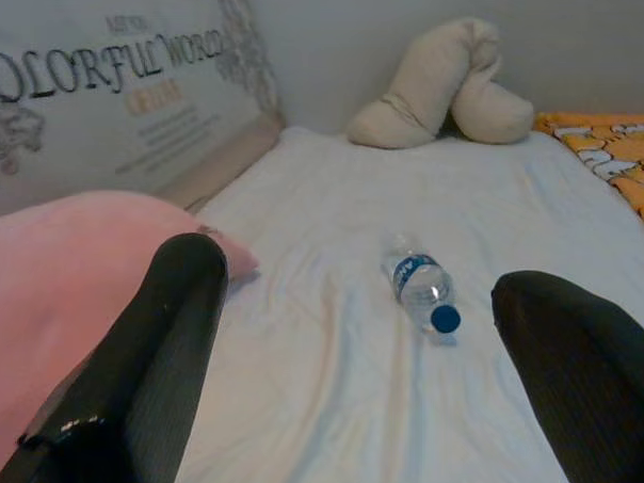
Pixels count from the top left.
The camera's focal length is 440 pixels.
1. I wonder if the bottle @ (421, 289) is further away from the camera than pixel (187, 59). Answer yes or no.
no
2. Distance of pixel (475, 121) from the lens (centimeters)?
110.5
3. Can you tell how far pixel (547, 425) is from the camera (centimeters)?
8.3
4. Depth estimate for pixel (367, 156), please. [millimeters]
1078
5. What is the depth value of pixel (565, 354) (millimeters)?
77
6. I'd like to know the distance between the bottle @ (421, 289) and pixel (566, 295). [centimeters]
41.0
